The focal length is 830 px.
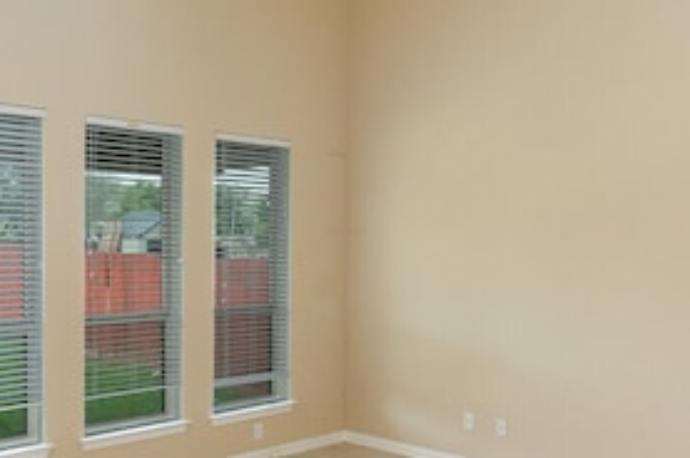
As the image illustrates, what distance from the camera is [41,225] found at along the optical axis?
4.81m

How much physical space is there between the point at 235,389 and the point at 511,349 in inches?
78.2

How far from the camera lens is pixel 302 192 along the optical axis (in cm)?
633

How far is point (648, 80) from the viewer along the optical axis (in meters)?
5.04

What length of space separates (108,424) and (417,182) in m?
2.76

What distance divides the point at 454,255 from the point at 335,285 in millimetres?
1097

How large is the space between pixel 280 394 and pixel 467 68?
276 centimetres

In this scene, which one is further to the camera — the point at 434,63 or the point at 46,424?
the point at 434,63

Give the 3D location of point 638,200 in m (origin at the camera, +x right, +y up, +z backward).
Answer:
(1.76, 0.17, -5.08)

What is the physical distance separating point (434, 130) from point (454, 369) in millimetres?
1726

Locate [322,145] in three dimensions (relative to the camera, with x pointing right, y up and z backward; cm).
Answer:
(-18, 65, -647)

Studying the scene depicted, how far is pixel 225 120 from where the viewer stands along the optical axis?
18.9 feet

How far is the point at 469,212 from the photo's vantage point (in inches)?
232

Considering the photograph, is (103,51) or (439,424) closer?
(103,51)

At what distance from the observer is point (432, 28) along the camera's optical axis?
6.09m

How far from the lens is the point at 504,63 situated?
5691 millimetres

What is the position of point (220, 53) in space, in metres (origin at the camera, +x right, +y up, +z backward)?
(-0.87, 1.22, -5.70)

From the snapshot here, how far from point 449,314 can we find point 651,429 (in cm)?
155

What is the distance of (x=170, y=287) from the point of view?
5.56m

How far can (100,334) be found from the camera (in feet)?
16.9

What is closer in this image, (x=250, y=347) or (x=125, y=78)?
(x=125, y=78)
